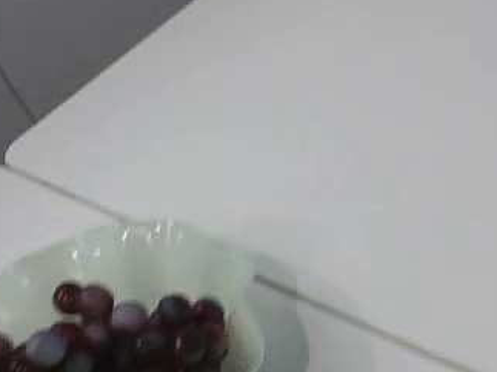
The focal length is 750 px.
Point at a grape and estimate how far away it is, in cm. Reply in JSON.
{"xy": [48, 346], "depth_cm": 36.1}
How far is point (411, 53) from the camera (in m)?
0.633
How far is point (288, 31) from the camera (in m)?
0.725
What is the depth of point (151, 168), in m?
0.638
